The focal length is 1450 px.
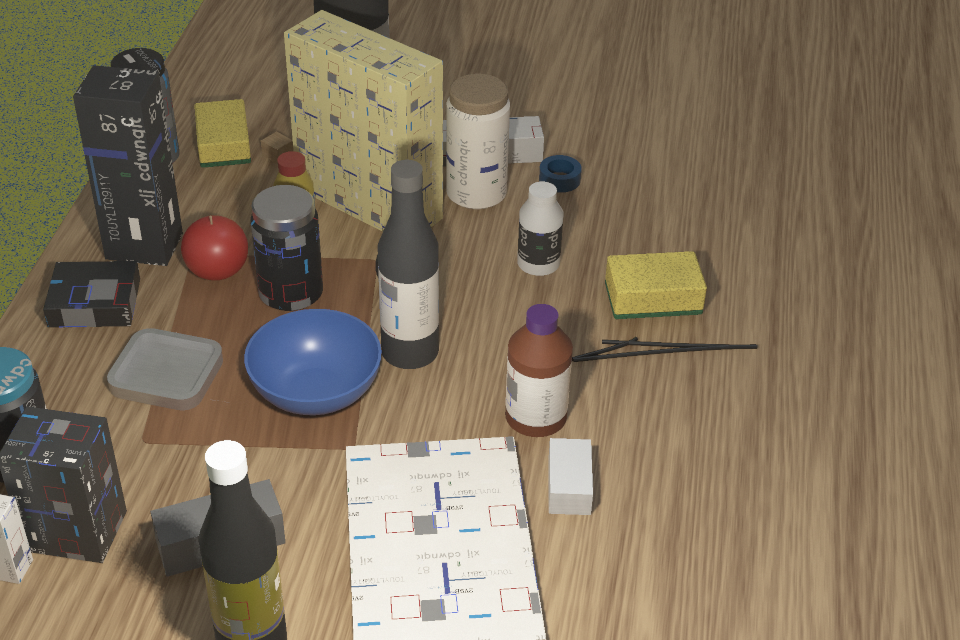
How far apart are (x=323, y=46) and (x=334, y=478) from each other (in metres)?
0.479

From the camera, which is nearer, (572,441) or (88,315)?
(572,441)

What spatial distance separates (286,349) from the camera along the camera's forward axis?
1.486 metres

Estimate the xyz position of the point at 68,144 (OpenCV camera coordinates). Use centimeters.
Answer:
(-82.3, -35.1, 290.6)

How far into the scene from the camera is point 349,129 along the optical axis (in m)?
1.599

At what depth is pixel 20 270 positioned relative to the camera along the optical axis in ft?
8.571

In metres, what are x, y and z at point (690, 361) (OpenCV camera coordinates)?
(0.219, 0.043, 1.510)

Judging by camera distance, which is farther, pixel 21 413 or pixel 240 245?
pixel 240 245

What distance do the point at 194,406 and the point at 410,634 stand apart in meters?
0.364

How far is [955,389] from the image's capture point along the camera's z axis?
4.875ft

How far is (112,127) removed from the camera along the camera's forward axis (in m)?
1.492

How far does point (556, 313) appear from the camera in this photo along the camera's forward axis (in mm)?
1360

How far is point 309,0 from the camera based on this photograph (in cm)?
205.2

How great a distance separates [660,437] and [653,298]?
17.9 cm

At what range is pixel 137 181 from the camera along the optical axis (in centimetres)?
153.4

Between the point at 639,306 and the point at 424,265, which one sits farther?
the point at 639,306

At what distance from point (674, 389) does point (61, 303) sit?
643 mm
